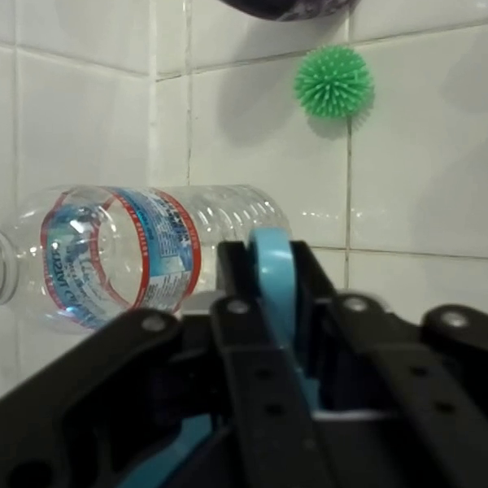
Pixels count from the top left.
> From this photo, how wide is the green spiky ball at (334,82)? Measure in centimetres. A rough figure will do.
The breadth of the green spiky ball at (334,82) is about 4 cm.
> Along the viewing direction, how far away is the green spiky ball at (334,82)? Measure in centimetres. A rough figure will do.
The distance from the camera to the green spiky ball at (334,82) is 30 cm.
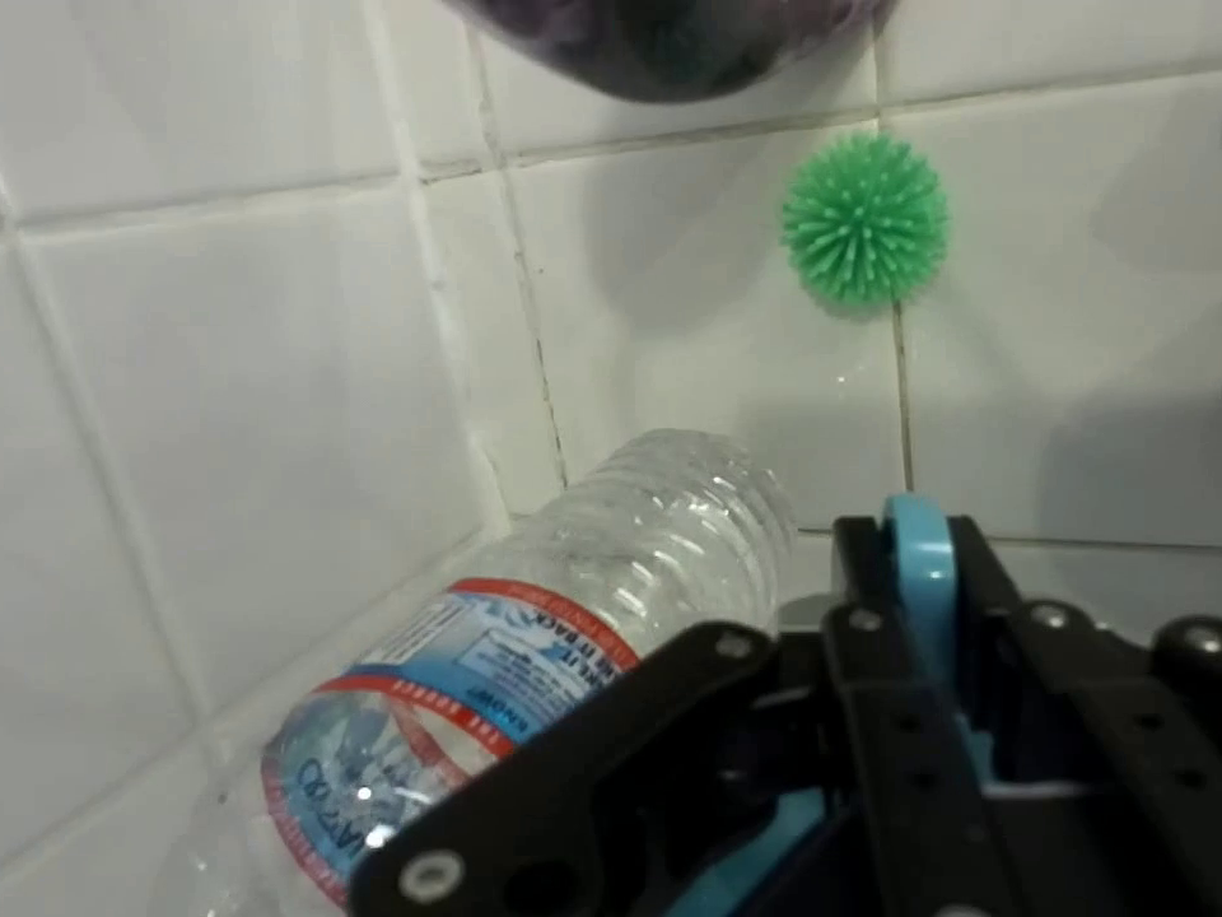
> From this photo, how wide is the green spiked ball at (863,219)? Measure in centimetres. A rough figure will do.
The breadth of the green spiked ball at (863,219) is about 4 cm.
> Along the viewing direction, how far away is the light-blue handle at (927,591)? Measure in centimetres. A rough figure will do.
The distance from the camera to the light-blue handle at (927,591) is 15 cm.
